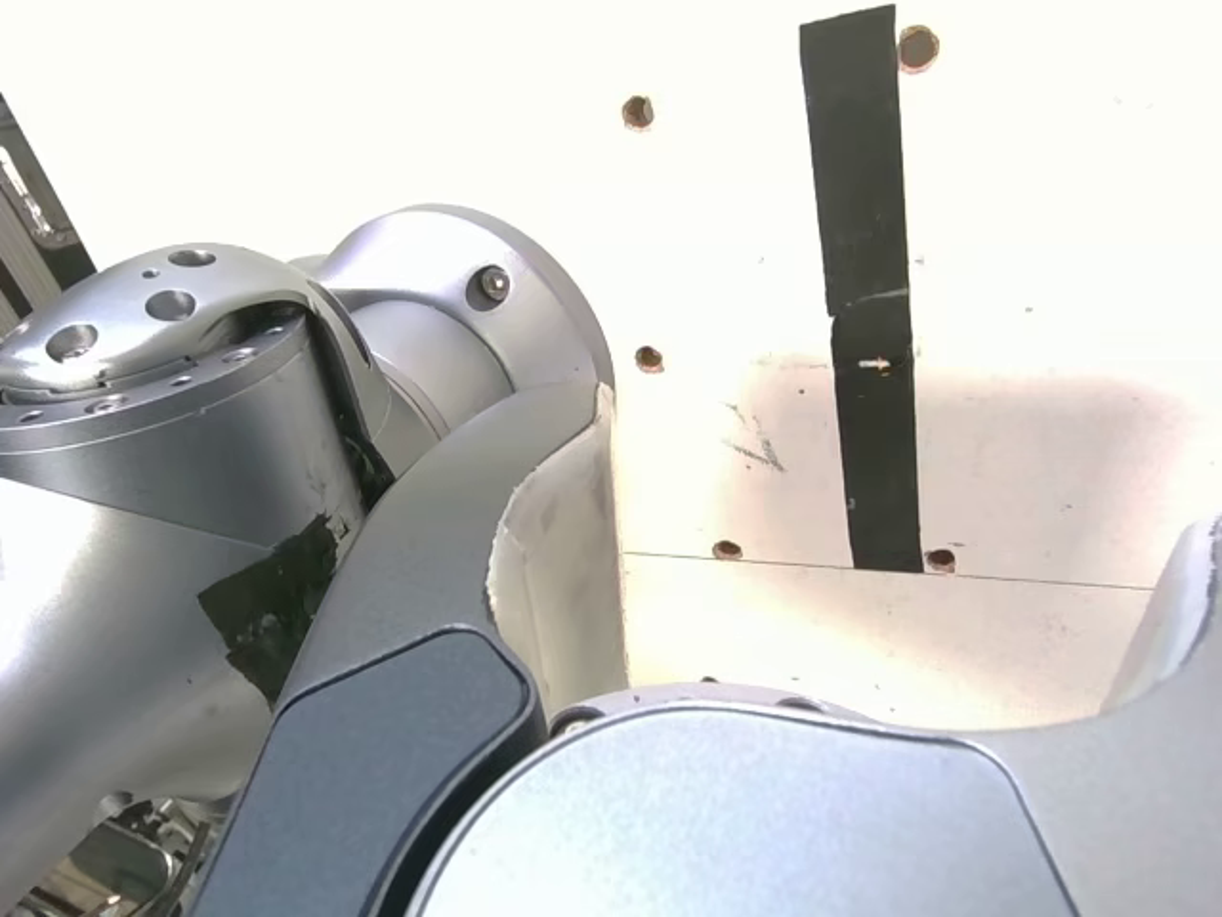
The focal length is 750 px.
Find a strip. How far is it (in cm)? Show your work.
Location: (871, 306)
Opposite edges: (825, 293), (909, 288)
Apparent size = sqrt((909 - 825)^2 + (293 - 288)^2) = 84 px
Actual size ≈ 2.0 cm
Distance from the camera = focal length * actual size / apparent size = 750 * 2.0 / 84 = 17.9 cm
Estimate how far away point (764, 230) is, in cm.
18.7
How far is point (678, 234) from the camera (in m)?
0.196
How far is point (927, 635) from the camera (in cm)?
23.3
